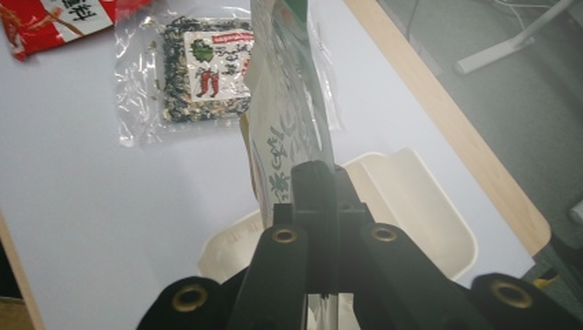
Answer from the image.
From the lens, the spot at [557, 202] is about 125.8 cm away.
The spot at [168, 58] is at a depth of 37.0 cm.
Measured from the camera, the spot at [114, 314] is 28.9 cm away.
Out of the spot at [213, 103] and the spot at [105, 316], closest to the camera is the spot at [105, 316].
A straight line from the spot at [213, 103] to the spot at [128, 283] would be 21.5 cm long.
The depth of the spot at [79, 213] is 31.0 cm.
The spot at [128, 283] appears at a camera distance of 29.8 cm.
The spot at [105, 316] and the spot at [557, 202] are 162.9 cm apart.
